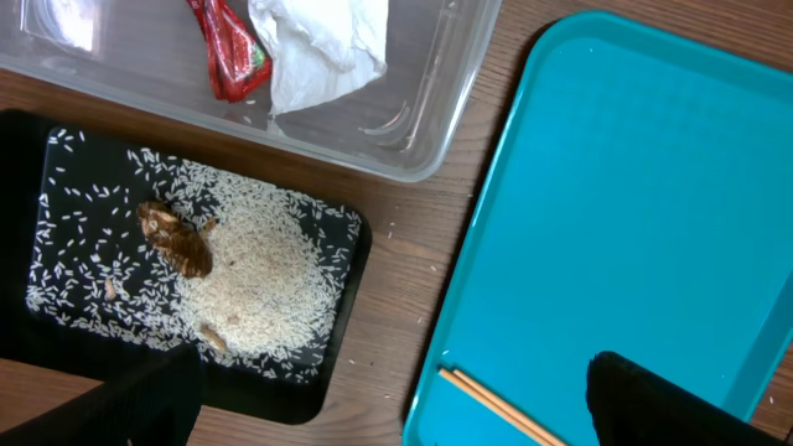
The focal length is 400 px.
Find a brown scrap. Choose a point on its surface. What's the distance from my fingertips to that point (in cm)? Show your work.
Where the fingertips would meet: pixel (393, 366), depth ≈ 9.5 cm
Brown scrap: pixel (180, 243), depth ≈ 30.5 cm
Ahead = object depth − fingertip depth = 30.5 − 9.5 = 21.0 cm
Right of the fingertips ≈ -16.5 cm
Down from the fingertips ≈ -1.9 cm
Distance = √(ahead² + right² + down²) = √(21.0² + (-16.5)² + (-1.9)²) = 26.8 cm
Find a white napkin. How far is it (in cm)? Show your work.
Position in the image: (324, 35)
Edges: (273, 56), (384, 56)
Size in pixels = 384 − 273 = 111 px
True size ≈ 7.6 cm
Distance from the camera = focal length × true size ÷ size in pixels = 400 × 7.6 ÷ 111 = 27.4 cm
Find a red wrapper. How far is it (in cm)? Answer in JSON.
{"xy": [240, 63], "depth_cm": 27.6}
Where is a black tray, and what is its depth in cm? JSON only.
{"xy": [51, 346], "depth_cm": 33.0}
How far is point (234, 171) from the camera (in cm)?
31.7
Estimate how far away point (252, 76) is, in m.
0.279
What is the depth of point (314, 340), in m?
0.346
